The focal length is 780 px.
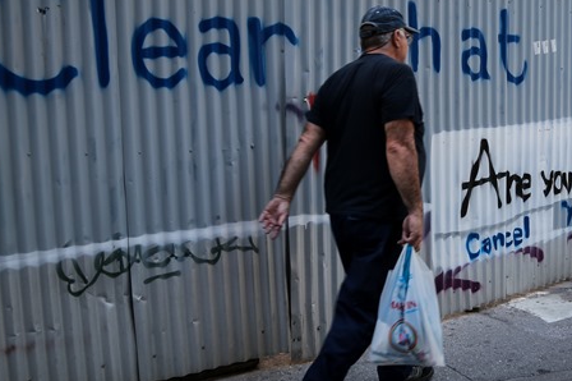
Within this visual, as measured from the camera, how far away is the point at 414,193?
346 cm

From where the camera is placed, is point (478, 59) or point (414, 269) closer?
point (414, 269)

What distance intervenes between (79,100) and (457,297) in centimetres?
287

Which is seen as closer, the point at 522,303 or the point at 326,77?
the point at 326,77

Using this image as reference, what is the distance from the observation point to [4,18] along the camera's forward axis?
353cm

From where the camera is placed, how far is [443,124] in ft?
16.7

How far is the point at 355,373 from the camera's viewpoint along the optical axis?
14.3ft

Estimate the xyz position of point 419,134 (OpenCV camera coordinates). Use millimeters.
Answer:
(613, -255, 3554)

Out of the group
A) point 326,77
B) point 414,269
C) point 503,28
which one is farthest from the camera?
point 503,28

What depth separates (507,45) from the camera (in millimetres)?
5390

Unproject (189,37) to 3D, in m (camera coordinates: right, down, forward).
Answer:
(-0.48, -0.77, 3.96)

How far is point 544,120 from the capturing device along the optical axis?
18.7 ft

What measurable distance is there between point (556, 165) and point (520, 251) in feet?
2.45

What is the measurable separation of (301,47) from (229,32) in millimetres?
459

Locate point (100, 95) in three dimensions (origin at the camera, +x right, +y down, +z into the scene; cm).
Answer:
(-87, -45, 377)

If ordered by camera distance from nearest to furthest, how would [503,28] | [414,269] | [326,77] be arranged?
[414,269] → [326,77] → [503,28]

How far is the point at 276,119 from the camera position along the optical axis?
4270 millimetres

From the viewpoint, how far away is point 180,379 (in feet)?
13.8

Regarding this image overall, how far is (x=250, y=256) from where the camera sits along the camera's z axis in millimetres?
4259

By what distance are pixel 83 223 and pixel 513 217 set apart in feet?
10.3

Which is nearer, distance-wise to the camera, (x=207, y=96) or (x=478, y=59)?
(x=207, y=96)

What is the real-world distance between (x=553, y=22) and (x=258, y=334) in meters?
3.26

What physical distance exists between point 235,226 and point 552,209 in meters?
2.82
